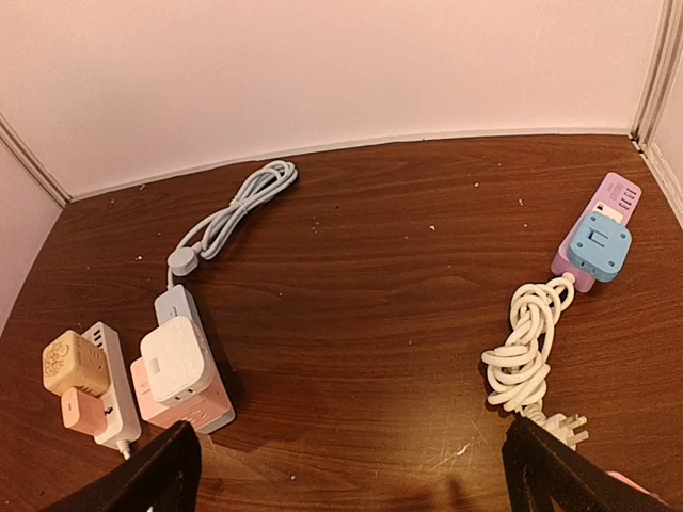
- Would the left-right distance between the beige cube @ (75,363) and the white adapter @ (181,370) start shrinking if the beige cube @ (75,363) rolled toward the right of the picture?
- yes
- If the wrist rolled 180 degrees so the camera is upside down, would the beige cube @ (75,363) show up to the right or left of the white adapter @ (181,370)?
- right
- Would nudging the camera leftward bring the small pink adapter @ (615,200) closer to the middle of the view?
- no
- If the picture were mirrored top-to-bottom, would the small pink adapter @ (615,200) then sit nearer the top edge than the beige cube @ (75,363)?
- no
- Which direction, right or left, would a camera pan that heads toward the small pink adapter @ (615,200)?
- right
